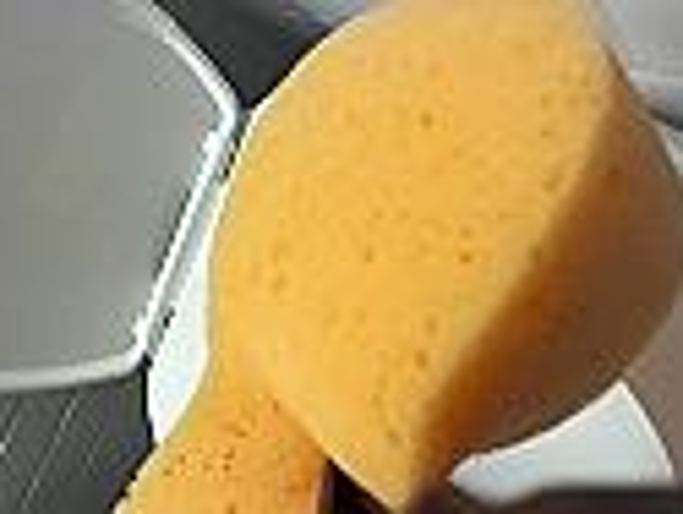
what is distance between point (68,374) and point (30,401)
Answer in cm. 42.1cm.
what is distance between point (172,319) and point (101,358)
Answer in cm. 7.9cm.
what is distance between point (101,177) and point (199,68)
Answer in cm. 13.0cm.
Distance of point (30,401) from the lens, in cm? 72.6cm.
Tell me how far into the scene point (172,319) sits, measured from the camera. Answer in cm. 44.2cm.
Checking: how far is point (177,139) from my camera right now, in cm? 42.5cm.
